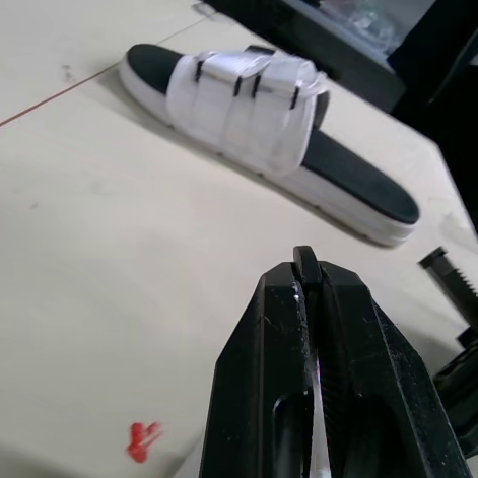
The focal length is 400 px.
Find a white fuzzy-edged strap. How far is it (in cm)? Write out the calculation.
Pixel: (245, 101)
Edge pixels: (170, 77), (311, 124)
Span in the image = sqrt((311 - 170)^2 + (124 - 77)^2) = 149 px
Actual span ≈ 10.1 cm
Distance = focal length * actual span / span in the image = 400 * 10.1 / 149 = 27.1 cm
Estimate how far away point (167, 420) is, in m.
0.15
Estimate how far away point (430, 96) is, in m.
0.82
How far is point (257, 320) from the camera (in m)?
0.07
